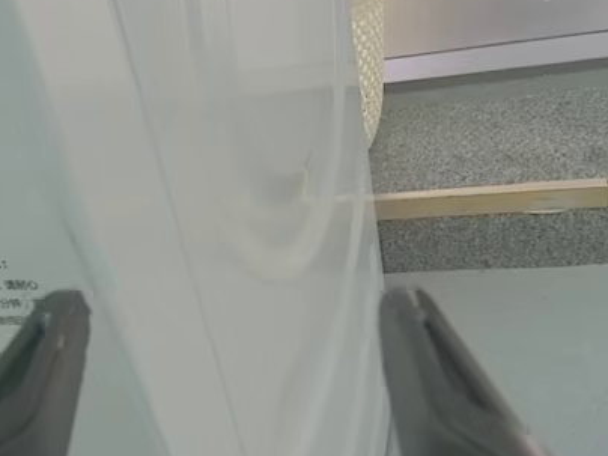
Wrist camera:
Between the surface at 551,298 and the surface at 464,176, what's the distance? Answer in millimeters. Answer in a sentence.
The actual distance between the surface at 551,298 and the surface at 464,176 is close to 176 millimeters.
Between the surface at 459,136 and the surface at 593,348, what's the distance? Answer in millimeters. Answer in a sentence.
The actual distance between the surface at 459,136 and the surface at 593,348 is close to 341 millimeters.
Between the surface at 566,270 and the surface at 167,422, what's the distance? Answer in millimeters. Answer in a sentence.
The actual distance between the surface at 566,270 and the surface at 167,422 is close to 794 millimeters.
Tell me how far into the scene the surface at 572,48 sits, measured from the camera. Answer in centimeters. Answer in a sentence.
The surface at 572,48 appears at a camera distance of 112.2 centimeters.
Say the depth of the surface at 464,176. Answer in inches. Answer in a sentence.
The camera sees the surface at 464,176 at a depth of 37.1 inches.
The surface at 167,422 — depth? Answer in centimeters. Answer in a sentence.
In camera coordinates, the surface at 167,422 has a depth of 23.7 centimeters.
